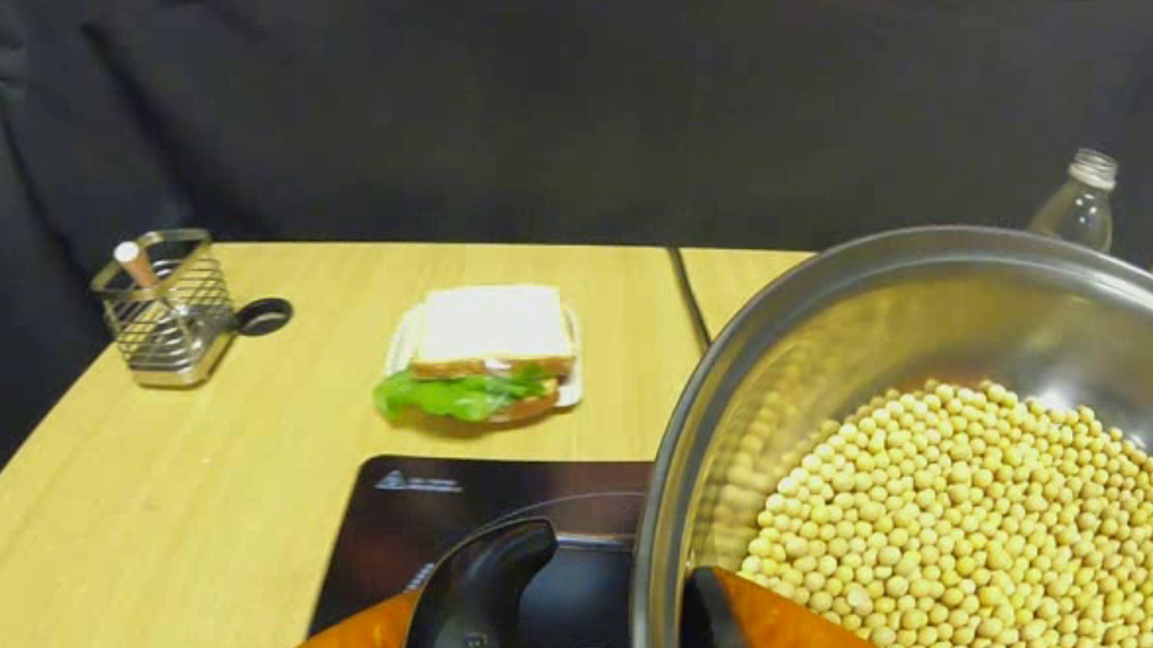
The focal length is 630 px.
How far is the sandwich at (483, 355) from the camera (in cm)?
40.0
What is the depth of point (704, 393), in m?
0.131
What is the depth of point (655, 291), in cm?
51.7
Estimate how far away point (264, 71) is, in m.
0.574
